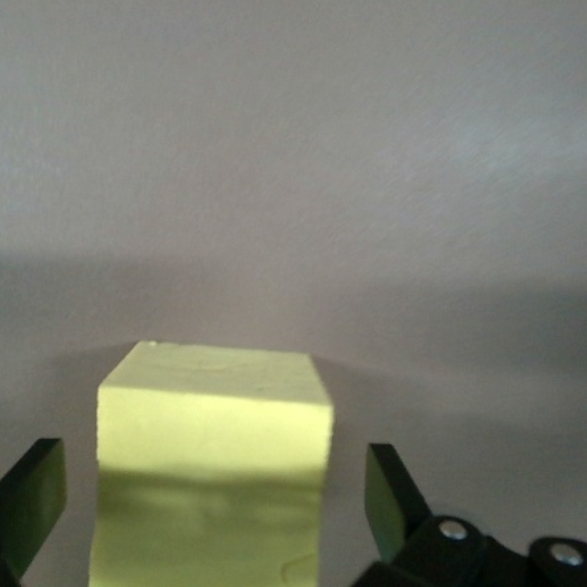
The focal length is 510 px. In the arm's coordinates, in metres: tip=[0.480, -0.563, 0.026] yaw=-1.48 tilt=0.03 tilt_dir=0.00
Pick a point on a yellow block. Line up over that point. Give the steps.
Yellow block: at (212, 462)
Where the gripper would land: (216, 469)
Offset right in the picture: about 0.001 m
Offset up in the picture: about 0.016 m
Picture right, in the arm's axes = (cos(yaw), sin(yaw)) = (cos(-1.48), sin(-1.48)) = (0.091, -0.996)
Picture up, in the arm's axes = (-sin(yaw), cos(yaw)) = (0.996, 0.091)
Move = offset right * picture right + offset up * picture up = 0.001 * (0.091, -0.996) + 0.016 * (0.996, 0.091) = (0.016, 0.000) m
Target = tip + move = (0.480, -0.563) + (0.016, 0.000) = (0.496, -0.563) m
Length of the move = sqrt(0.016^2 + 0.000^2) = 0.016 m
Lined up already (within 0.02 m)? 0.016 < 0.02, so yes
